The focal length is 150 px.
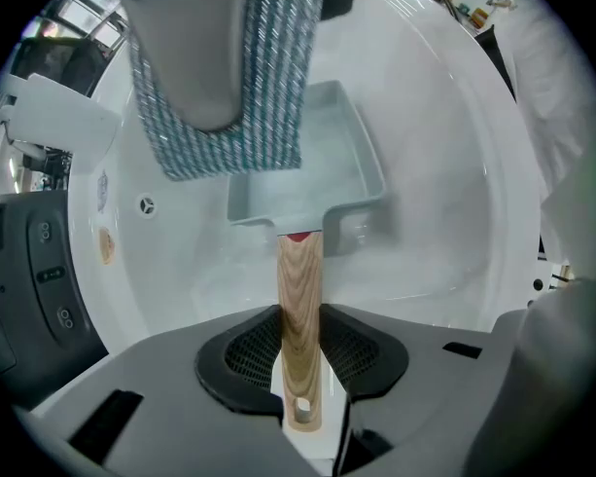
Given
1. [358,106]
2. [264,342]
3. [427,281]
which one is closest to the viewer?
[264,342]

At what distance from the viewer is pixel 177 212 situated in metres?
0.187

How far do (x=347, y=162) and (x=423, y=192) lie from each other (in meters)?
0.091

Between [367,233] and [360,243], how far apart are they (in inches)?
0.51

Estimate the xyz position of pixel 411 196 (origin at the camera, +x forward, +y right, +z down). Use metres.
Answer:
(0.130, 0.120, -0.044)

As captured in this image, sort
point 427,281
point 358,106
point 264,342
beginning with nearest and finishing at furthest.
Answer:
point 264,342
point 427,281
point 358,106

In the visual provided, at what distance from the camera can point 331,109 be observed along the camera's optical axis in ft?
0.577

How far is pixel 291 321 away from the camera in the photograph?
3.82 inches

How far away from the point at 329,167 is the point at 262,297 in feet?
0.531

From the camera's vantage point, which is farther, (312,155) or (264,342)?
(312,155)

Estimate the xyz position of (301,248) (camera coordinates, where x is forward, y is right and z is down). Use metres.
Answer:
(0.105, 0.003, 0.007)

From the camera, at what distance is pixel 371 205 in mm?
141

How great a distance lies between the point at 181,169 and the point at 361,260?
0.526 ft

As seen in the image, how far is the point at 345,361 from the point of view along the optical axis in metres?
0.065

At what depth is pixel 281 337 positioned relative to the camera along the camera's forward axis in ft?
0.325

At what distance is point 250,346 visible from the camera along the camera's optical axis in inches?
2.50

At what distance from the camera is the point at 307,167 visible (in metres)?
0.166

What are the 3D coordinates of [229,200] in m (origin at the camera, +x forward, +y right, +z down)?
(0.153, -0.077, -0.043)

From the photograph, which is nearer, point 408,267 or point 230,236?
point 408,267

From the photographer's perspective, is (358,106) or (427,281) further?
(358,106)

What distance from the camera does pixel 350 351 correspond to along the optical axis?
6.3 cm

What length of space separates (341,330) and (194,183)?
25.4 cm
